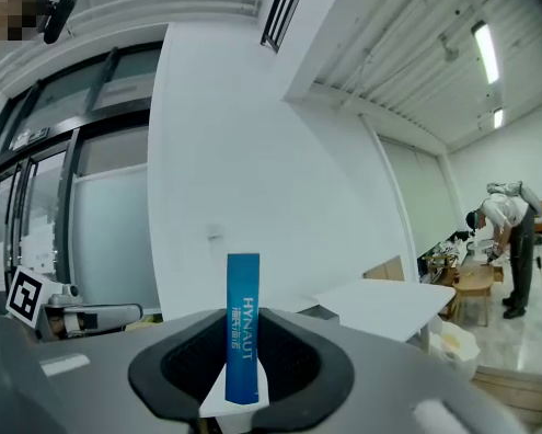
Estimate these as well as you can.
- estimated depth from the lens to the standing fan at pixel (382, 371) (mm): Standing fan not visible.
